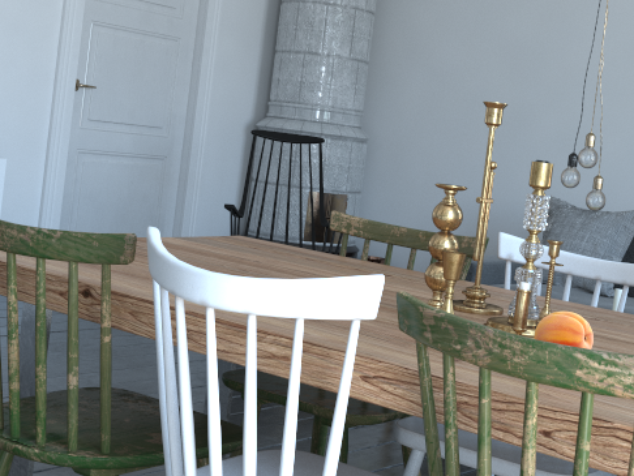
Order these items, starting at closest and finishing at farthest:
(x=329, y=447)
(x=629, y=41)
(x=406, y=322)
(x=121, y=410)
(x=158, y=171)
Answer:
(x=406, y=322), (x=329, y=447), (x=121, y=410), (x=629, y=41), (x=158, y=171)

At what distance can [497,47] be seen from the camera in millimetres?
6888

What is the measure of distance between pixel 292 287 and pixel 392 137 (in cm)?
591

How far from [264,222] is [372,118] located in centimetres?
103

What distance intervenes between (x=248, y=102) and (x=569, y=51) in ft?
6.80

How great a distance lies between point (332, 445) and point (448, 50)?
5.76 m

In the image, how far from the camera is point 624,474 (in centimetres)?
137

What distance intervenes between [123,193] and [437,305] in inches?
194

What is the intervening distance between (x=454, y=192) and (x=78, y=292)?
67 cm

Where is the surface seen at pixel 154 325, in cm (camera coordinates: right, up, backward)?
(-26, -14, -188)

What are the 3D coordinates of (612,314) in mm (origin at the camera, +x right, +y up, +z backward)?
(619, -161, -2391)

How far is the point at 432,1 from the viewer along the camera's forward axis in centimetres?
718

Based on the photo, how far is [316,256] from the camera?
9.39 ft

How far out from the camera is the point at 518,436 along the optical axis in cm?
146

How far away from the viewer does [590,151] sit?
421 centimetres

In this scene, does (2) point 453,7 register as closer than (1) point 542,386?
No

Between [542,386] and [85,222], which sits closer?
[542,386]

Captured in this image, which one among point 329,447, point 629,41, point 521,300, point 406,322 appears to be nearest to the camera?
point 406,322

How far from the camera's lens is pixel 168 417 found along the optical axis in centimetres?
175

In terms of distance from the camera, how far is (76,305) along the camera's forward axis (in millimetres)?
1891

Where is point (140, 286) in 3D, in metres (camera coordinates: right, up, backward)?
(-0.31, -0.08, -2.03)

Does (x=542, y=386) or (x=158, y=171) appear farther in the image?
(x=158, y=171)

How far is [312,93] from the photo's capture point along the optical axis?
7.05m
